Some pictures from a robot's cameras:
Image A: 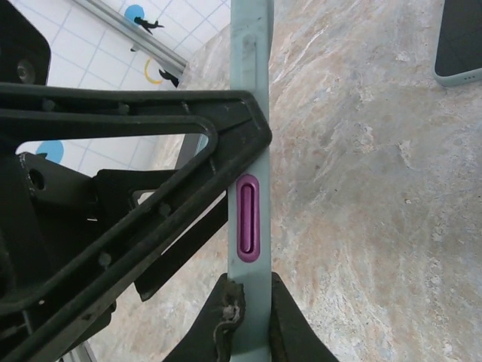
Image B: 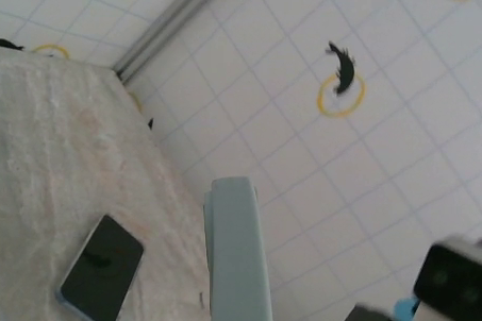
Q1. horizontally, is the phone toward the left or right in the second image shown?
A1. left

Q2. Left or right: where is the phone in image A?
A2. right

